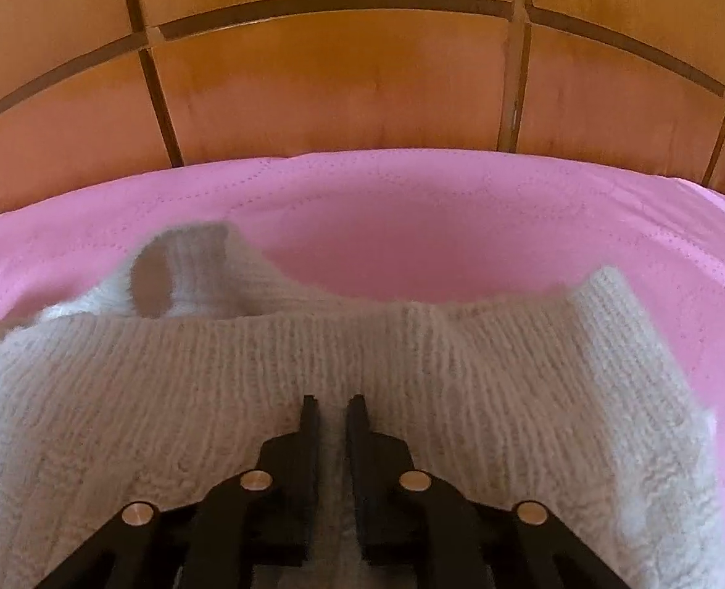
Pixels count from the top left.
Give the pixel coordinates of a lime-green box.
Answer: I'd need a view that shows the lime-green box, and this one doesn't.
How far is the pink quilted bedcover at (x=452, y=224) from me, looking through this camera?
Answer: Depth: 285 millimetres.
